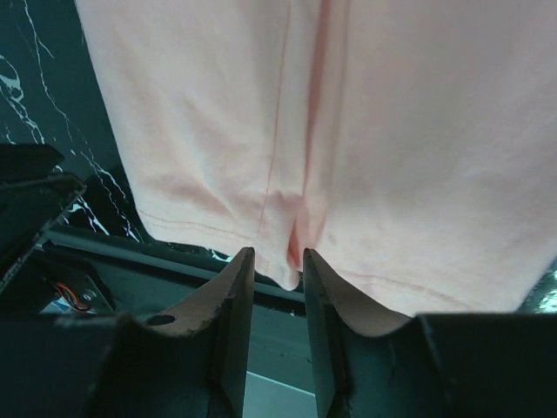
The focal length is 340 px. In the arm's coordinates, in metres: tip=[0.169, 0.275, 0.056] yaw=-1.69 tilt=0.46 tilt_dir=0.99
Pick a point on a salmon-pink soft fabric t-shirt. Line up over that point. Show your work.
Salmon-pink soft fabric t-shirt: at (378, 134)
Spot straight below the gripper: (313, 199)
Error right in the picture ≈ 0.027 m
Error up in the picture ≈ 0.044 m
Picture right, in the arm's axes = (cos(yaw), sin(yaw)) = (cos(-1.69), sin(-1.69)) = (-0.119, -0.993)
Picture up, in the arm's axes = (-sin(yaw), cos(yaw)) = (0.993, -0.119)
Move = error right × picture right + error up × picture up = 0.027 × (-0.119, -0.993) + 0.044 × (0.993, -0.119) = (0.040, -0.032) m
Goal = tip + move = (0.169, 0.275) + (0.040, -0.032) = (0.209, 0.243) m
Length of the move = √(0.040² + (-0.032)²) = 0.051 m
Lined up already (within 0.02 m)? 0.051 ≥ 0.02, so no
